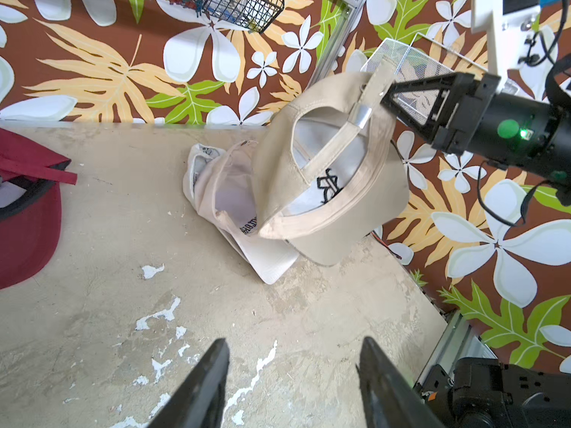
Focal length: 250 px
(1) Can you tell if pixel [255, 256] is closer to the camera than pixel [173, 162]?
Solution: yes
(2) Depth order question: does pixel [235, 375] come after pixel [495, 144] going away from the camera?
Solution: yes
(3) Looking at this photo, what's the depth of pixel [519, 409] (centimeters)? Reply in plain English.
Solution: 31.0 cm from the camera.
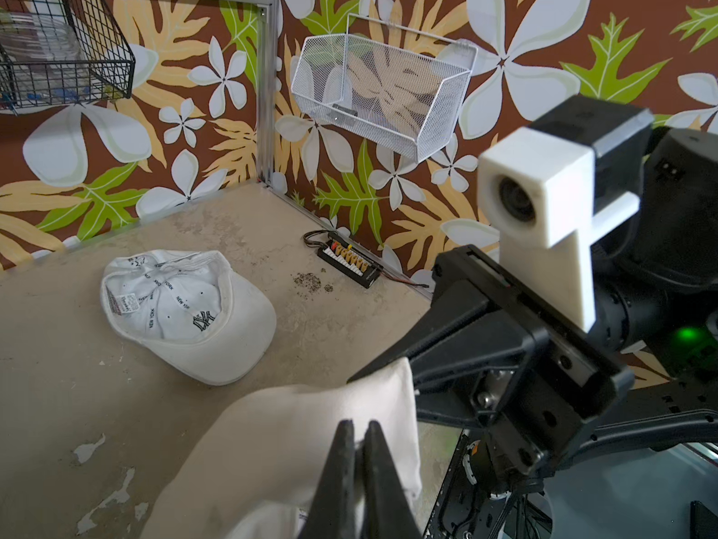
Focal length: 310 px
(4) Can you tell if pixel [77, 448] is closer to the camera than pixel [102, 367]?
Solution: yes
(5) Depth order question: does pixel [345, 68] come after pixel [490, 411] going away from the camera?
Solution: yes
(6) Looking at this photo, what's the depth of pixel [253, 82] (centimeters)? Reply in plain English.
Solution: 73.3 cm from the camera.
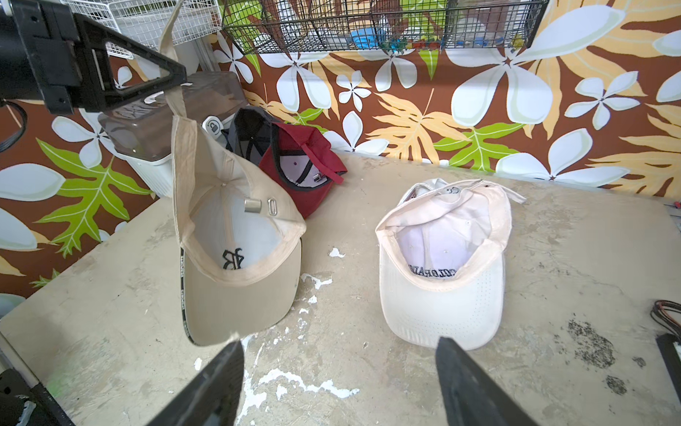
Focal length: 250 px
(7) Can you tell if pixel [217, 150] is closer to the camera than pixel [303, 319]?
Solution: yes
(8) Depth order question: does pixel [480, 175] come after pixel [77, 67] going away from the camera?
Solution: yes
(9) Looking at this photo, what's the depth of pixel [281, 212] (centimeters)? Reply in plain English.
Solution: 36.3 cm from the camera.
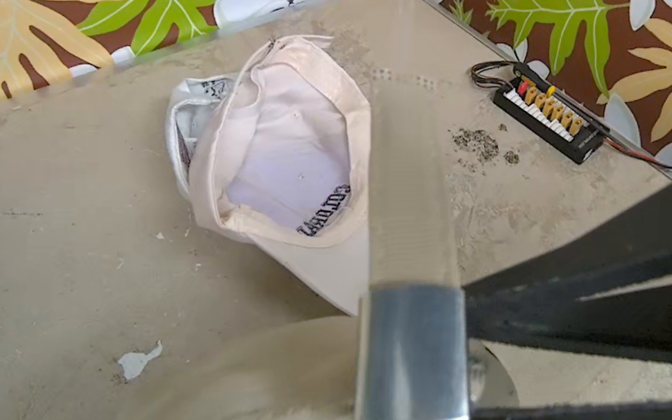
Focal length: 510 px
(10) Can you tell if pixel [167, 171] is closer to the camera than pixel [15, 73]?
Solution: yes
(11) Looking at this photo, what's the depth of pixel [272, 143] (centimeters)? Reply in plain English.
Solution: 54.6 cm from the camera.
